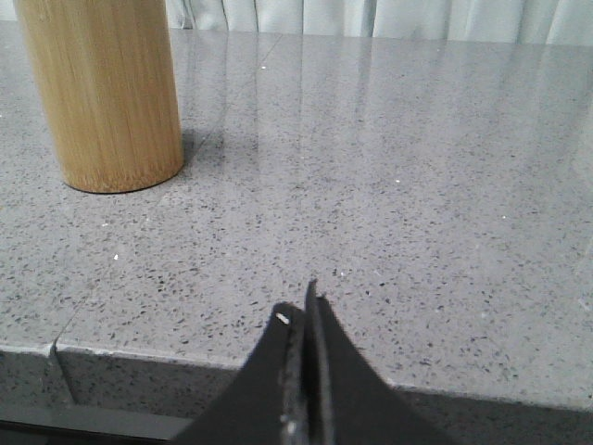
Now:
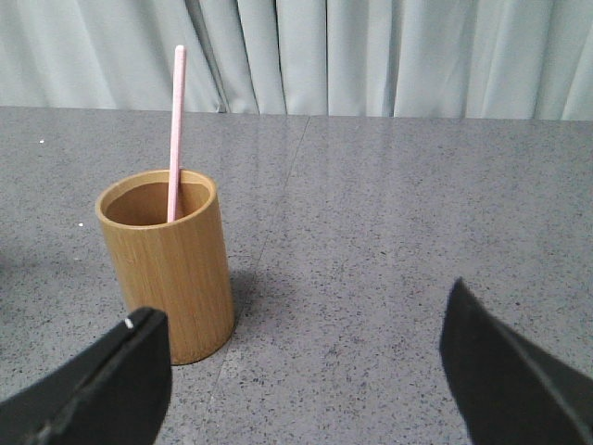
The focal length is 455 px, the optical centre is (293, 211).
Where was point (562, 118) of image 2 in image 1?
[547, 42]
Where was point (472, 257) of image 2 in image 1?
[459, 125]
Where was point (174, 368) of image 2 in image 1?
[103, 196]
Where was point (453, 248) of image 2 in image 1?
[439, 119]
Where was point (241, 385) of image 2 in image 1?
[186, 210]
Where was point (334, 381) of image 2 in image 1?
[299, 208]
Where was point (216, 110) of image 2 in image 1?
[180, 26]
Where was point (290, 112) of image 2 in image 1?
[262, 30]
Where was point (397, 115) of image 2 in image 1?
[376, 36]
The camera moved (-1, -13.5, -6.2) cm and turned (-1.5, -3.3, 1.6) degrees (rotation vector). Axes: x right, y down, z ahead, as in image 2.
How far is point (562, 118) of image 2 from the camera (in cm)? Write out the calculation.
Same point in image 1: (547, 42)
Lens distortion: small
Without the rotation = (547, 42) rotated by (1.5, 3.3, -1.6) degrees = (580, 14)
Disparity in y = 14 − 118 = -104 px
Pixels from centre = 14 − 211 = -197 px
Depth = (focal length × move down − pixels from centre × move ahead) / disparity = (455 × (-13.5) − (-197) × (-6.2)) / (-104) = (-6142.5 − 1221.4) / (-104) = -7363.9 / (-104) = 70.8 cm
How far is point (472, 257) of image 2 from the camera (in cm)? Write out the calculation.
Same point in image 1: (459, 125)
Lens distortion: small
Without the rotation = (459, 125) rotated by (1.5, 3.3, -1.6) degrees = (488, 105)
Disparity in y = 105 − 257 = -152 px
Pixels from centre = 105 − 211 = -106 px
Depth = (focal length × move down − pixels from centre × move ahead) / disparity = (455 × (-13.5) − (-106) × (-6.2)) / (-152) = (-6142.5 − 657.2) / (-152) = -6799.7 / (-152) = 44.7 cm
